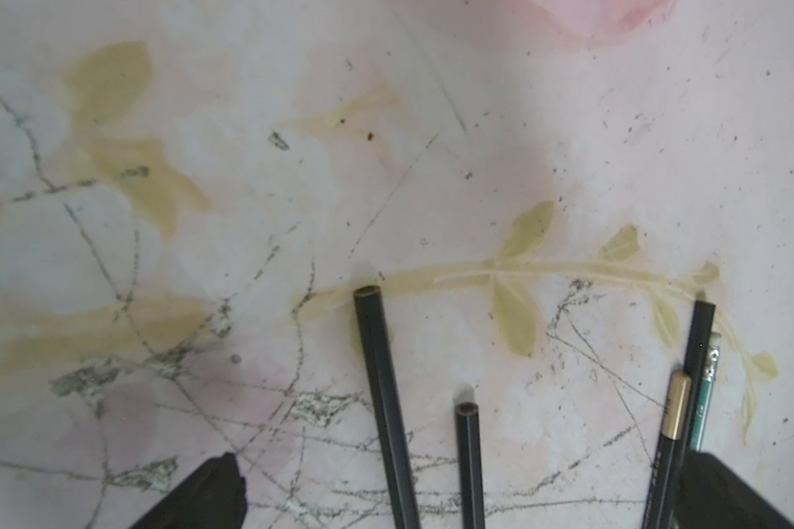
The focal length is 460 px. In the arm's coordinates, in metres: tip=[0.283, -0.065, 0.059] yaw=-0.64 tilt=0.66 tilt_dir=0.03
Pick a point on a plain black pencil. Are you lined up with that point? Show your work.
Plain black pencil: at (466, 411)
Going straight down, the gripper lands at: (388, 407)
Offset right in the image: about 0.027 m
Offset up in the image: about -0.009 m
Image right, in the arm's axes = (cos(yaw), sin(yaw)) = (cos(-0.64), sin(-0.64)) = (0.802, -0.597)
Image up, in the arm's axes = (-sin(yaw), cos(yaw)) = (0.597, 0.802)
Move = offset right * image right + offset up * image up = 0.027 * (0.802, -0.597) + (-0.009) * (0.597, 0.802) = (0.016, -0.023) m
Target = tip + move = (0.283, -0.065) + (0.016, -0.023) = (0.299, -0.088) m
Length of the move = sqrt(0.016^2 + (-0.023)^2) = 0.028 m
Lined up (within 0.02 m)? 0.028 >= 0.02, so no
